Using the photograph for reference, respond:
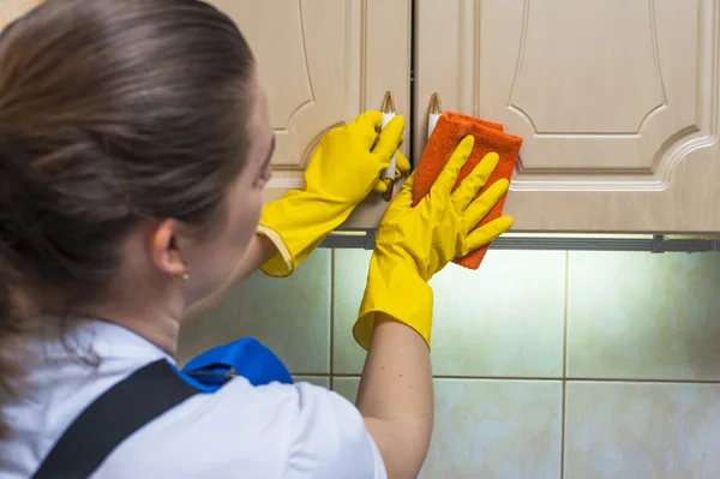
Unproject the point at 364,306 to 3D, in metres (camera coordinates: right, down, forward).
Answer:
(0.00, 0.08, 0.91)

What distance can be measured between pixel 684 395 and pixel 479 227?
57cm

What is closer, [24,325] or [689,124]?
[24,325]

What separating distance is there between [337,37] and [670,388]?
80 cm

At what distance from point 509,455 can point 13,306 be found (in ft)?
3.15

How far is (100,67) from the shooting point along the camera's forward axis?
49cm

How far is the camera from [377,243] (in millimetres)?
963

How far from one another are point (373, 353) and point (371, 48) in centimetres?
38

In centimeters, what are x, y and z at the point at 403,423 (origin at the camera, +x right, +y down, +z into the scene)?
(4, 18, 75)

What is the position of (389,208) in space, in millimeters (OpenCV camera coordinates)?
(37, -39, 973)

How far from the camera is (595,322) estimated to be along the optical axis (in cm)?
129

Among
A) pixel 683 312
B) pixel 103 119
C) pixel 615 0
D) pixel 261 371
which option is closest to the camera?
pixel 103 119

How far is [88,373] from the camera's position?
0.52m

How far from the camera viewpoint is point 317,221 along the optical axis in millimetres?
940

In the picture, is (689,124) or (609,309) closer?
(689,124)

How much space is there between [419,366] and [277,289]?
1.75 ft

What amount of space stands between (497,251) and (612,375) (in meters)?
0.28

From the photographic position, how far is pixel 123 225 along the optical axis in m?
0.52

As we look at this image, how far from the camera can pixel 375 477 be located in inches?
24.5

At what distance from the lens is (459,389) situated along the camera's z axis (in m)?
1.30

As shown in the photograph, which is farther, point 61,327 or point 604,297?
point 604,297

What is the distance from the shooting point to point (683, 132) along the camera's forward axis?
95 cm

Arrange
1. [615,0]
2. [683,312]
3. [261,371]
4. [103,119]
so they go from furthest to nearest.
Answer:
[683,312] > [615,0] > [261,371] > [103,119]
